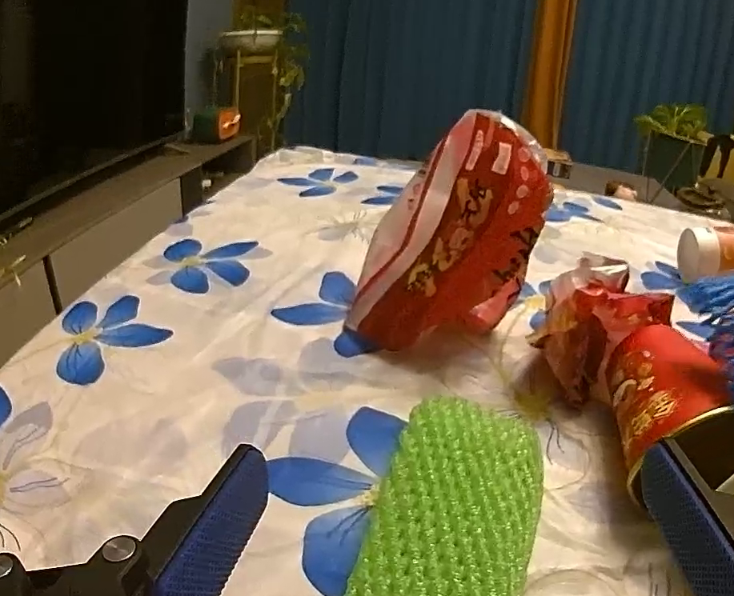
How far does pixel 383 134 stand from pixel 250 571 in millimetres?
3322

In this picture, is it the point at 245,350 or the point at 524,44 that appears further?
the point at 524,44

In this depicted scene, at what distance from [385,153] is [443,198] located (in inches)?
124.60

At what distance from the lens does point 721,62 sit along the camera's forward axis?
7.856ft

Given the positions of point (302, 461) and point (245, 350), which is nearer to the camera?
point (302, 461)

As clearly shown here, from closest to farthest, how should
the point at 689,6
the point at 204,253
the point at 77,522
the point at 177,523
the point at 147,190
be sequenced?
the point at 177,523 < the point at 77,522 < the point at 204,253 < the point at 147,190 < the point at 689,6

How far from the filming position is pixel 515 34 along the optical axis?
2.73m

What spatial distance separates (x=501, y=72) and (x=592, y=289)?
3121 mm

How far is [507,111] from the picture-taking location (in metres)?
2.99

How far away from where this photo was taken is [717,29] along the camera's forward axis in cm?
229.5

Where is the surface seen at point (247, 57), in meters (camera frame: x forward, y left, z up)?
(2.026, 0.591, 1.103)

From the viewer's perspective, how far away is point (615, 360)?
0.22 m

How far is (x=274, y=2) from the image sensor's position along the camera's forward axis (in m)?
2.73

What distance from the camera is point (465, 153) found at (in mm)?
269

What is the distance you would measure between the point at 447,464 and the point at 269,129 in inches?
90.19

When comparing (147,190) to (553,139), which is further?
(553,139)

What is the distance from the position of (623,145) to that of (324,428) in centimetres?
336.8

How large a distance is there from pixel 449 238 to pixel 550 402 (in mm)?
106

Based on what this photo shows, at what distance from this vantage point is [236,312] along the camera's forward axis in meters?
0.31

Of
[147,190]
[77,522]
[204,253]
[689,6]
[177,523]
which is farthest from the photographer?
[689,6]

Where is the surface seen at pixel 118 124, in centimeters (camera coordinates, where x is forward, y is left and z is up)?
(147.8, 89.5, 60.0)

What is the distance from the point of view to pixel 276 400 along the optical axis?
0.785 ft

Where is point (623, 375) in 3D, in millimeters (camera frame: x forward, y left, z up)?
(204, -119, -36)
